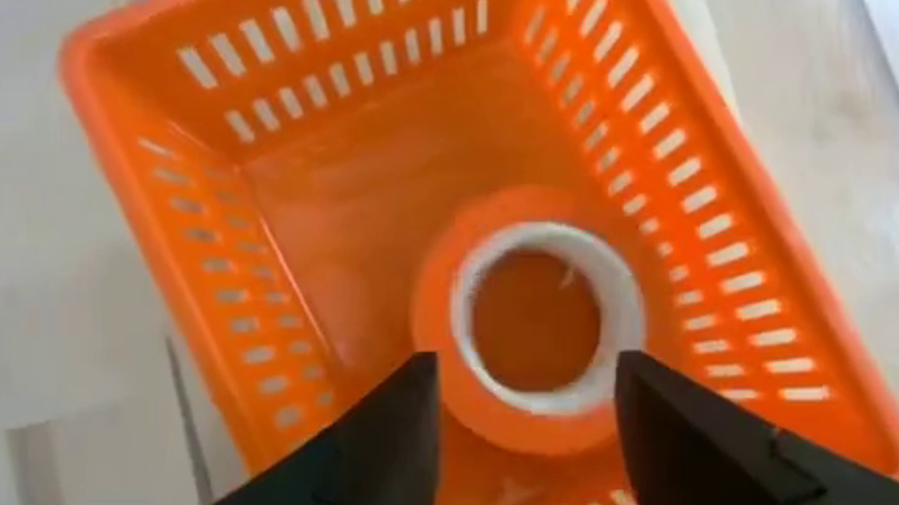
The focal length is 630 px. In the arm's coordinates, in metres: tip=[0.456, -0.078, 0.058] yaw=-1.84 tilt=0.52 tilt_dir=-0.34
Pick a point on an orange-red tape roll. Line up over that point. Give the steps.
Orange-red tape roll: pixel (525, 322)
Going straight down, the gripper lands at: (521, 388)
Gap right in the image ≈ 0.003 m
Gap up in the image ≈ 0.018 m
Image right, in the arm's axes = (cos(yaw), sin(yaw)) = (cos(-1.84), sin(-1.84)) = (-0.266, -0.964)
Image up, in the arm's axes = (-sin(yaw), cos(yaw)) = (0.964, -0.266)
Move = gap right × image right + gap up × image up = 0.003 × (-0.266, -0.964) + 0.018 × (0.964, -0.266) = (0.017, -0.008) m
New position = tip + move = (0.456, -0.078) + (0.017, -0.008) = (0.473, -0.086) m
Distance to move = √(0.017² + (-0.008)²) = 0.019 m
Lined up before the move (within 0.02 m)? 0.019 < 0.02, so yes
